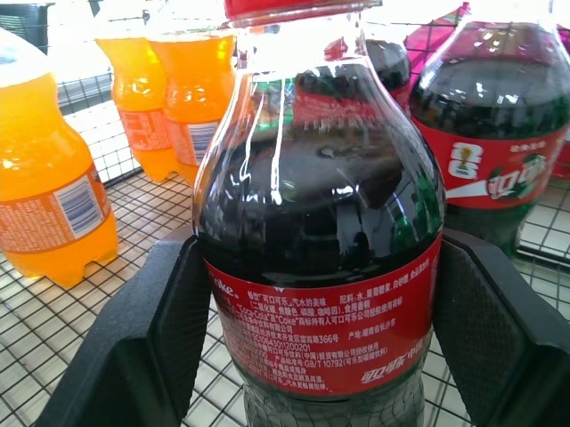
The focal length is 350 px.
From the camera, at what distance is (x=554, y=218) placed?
235mm

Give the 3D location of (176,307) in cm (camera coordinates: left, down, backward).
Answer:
(2.0, 1.8, -6.7)

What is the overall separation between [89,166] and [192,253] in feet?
0.538

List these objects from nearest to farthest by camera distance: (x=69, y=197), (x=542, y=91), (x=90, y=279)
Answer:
1. (x=542, y=91)
2. (x=69, y=197)
3. (x=90, y=279)

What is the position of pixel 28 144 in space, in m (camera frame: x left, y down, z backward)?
(0.131, -0.035, -0.179)

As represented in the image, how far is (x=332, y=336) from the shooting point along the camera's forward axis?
67 mm

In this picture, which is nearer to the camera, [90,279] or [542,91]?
[542,91]

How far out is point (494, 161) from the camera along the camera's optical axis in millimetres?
135

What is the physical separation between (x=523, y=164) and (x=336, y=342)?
11.5cm

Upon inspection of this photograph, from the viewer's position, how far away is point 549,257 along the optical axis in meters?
0.209

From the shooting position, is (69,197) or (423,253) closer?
(423,253)

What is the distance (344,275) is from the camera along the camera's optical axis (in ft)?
0.203

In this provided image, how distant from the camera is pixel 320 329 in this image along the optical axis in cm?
6.7

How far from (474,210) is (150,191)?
254 mm

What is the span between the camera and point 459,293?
0.244 feet

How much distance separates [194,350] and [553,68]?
0.499 ft

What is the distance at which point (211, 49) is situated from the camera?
22.9 centimetres
